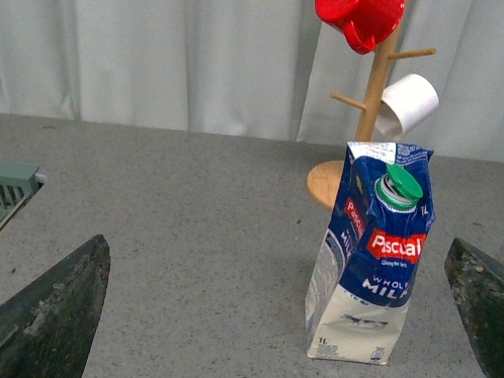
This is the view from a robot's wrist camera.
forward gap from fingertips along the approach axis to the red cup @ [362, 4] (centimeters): 35.1
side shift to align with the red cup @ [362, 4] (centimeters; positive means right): +11.4
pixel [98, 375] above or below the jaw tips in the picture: below
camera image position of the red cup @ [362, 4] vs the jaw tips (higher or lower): higher
